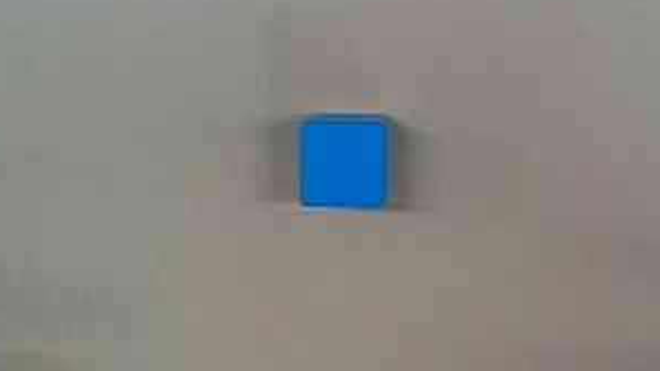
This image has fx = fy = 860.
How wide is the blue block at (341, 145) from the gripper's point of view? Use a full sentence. Edge to edge, the blue block at (341, 145) spans 5.1 cm.
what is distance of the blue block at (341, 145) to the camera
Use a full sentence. The blue block at (341, 145) has a depth from the camera of 49.4 cm.
